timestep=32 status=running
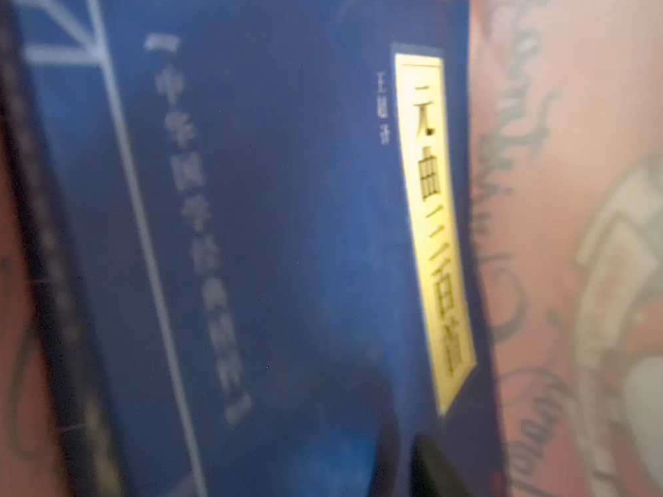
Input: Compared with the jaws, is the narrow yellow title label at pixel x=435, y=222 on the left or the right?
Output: right
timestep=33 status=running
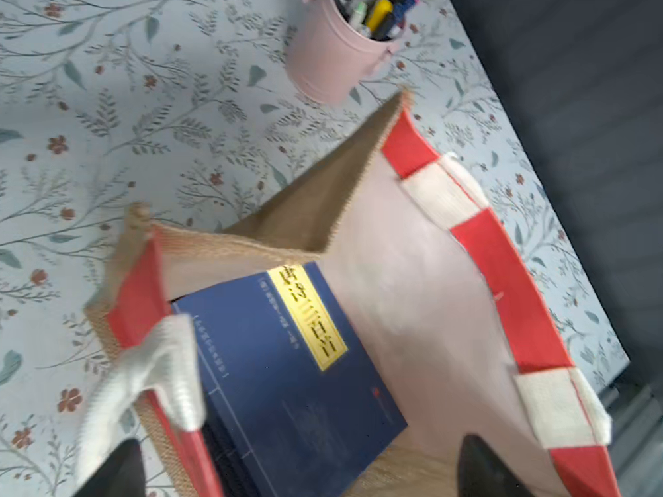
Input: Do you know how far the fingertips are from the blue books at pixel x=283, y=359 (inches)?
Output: 9.8 inches
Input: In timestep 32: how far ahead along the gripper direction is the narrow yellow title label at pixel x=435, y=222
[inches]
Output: 1.5 inches
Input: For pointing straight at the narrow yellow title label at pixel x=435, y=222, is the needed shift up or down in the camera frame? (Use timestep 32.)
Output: up
